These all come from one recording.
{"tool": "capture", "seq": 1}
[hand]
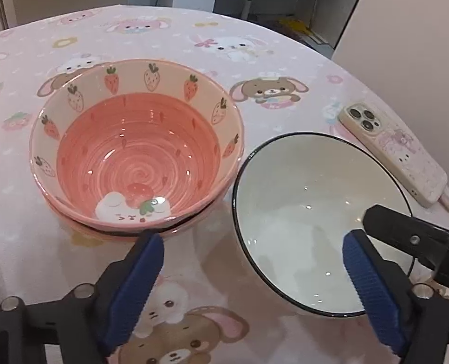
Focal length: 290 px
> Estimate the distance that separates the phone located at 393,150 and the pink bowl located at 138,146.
Roughly 247 mm.
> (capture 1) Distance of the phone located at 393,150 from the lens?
Approximately 261 mm.
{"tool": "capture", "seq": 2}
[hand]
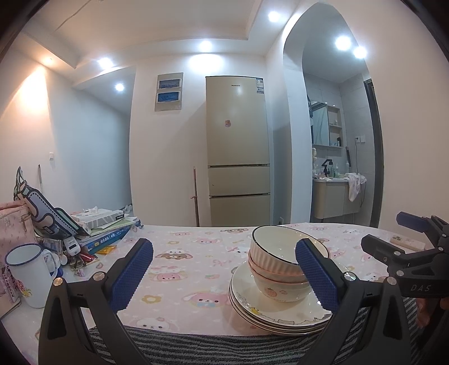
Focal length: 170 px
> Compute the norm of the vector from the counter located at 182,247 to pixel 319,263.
They're about 448 mm apart.
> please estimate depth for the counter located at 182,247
The depth is 472 mm.
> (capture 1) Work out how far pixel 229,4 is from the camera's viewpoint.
1739 mm.
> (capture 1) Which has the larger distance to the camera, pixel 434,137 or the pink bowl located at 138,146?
Looks like pixel 434,137.
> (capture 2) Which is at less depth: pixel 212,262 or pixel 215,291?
Pixel 215,291 is nearer.
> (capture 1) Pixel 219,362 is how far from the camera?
149 mm or so.
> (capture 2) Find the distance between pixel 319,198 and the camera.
About 1600 mm from the camera.
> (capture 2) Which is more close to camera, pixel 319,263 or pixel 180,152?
Pixel 319,263 sits closer.
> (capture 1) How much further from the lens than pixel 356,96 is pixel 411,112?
Pixel 411,112 is farther by 75 mm.
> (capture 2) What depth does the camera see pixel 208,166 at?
I'd say 1372 mm.
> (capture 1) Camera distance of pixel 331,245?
I'd estimate 188 mm.
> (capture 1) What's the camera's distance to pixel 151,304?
Somewhere near 162 mm.
